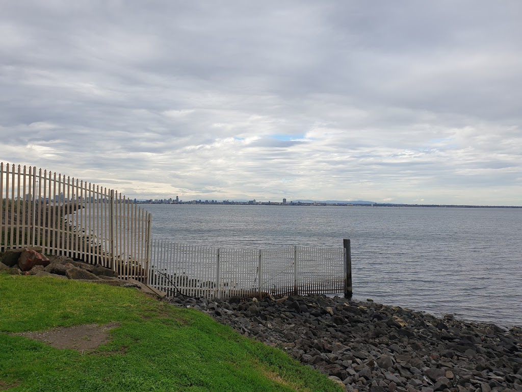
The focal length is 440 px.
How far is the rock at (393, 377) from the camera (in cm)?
919.5
